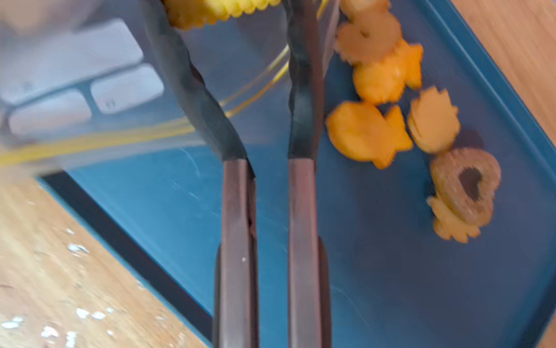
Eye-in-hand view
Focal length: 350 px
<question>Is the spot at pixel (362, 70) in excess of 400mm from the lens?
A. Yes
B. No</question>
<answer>B.</answer>
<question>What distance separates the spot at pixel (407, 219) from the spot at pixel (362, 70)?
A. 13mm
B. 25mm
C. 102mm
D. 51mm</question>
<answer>C.</answer>
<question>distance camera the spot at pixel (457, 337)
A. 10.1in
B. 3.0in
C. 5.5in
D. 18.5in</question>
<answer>A.</answer>
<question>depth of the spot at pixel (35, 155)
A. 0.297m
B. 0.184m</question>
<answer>B.</answer>
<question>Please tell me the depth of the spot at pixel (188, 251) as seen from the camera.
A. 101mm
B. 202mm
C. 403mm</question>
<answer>B.</answer>
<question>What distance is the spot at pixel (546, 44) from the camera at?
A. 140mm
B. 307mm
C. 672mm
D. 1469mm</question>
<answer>B.</answer>
